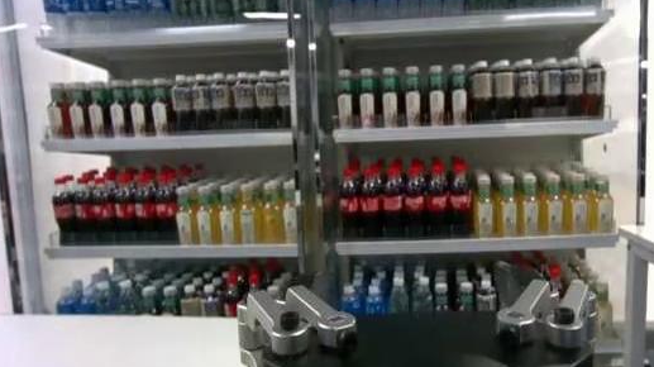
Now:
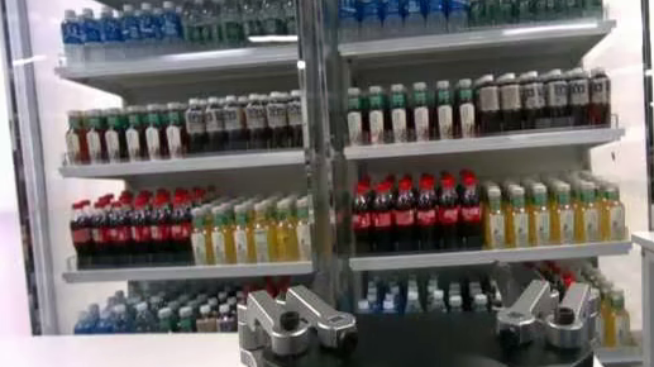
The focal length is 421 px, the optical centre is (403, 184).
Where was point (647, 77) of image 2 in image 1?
[642, 69]
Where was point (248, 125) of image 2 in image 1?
[236, 104]
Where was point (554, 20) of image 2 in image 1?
[552, 7]
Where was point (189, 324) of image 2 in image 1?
[173, 303]
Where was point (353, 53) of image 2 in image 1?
[346, 34]
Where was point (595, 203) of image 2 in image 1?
[584, 194]
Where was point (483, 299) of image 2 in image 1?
[469, 287]
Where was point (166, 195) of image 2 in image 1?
[152, 173]
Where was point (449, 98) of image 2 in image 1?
[442, 83]
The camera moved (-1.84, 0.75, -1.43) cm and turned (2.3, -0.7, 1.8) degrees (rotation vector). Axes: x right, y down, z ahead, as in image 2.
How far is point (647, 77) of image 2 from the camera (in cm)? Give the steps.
In image 1: (642, 69)
Lens distortion: small
With the camera's turn undone = (642, 69) rotated by (-2.3, 0.7, -1.8) degrees = (643, 79)
Parallax in x = 643 - 647 = -4 px, too small to triangulate
Depth ≈ 116.5 cm
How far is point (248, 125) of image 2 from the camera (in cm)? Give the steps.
In image 1: (236, 104)
Lens distortion: small
With the camera's turn undone = (236, 104) rotated by (-2.3, 0.7, -1.8) degrees = (241, 127)
Parallax in x = 241 - 248 = -7 px, too small to triangulate
Depth ≈ 139.5 cm
